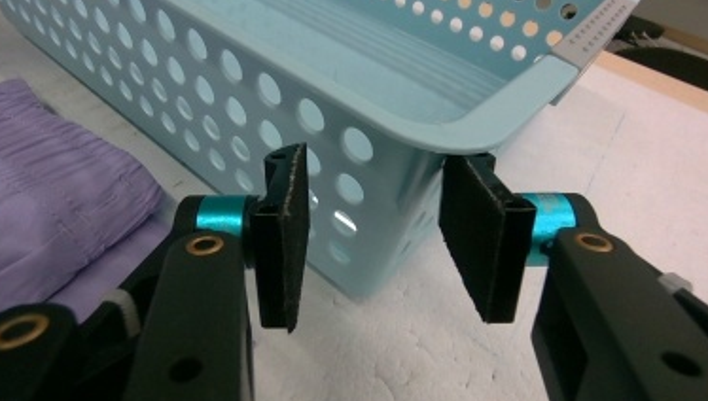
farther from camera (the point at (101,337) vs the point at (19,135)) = The point at (19,135)
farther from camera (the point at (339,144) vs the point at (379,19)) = The point at (379,19)
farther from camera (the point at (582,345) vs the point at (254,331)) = The point at (254,331)
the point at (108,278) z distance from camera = 14 cm
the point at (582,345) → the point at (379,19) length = 28 cm
